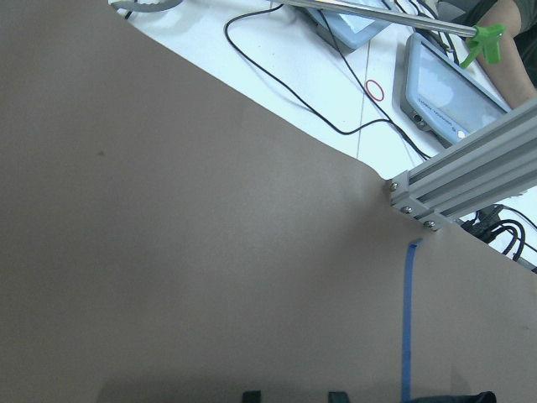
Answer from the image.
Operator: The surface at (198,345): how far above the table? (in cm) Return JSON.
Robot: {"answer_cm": 0.0}
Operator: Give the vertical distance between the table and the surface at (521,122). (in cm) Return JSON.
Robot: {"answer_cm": 13.3}
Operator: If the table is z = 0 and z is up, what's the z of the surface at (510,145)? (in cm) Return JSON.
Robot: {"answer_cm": 11.9}
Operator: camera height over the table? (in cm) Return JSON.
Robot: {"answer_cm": 23.7}
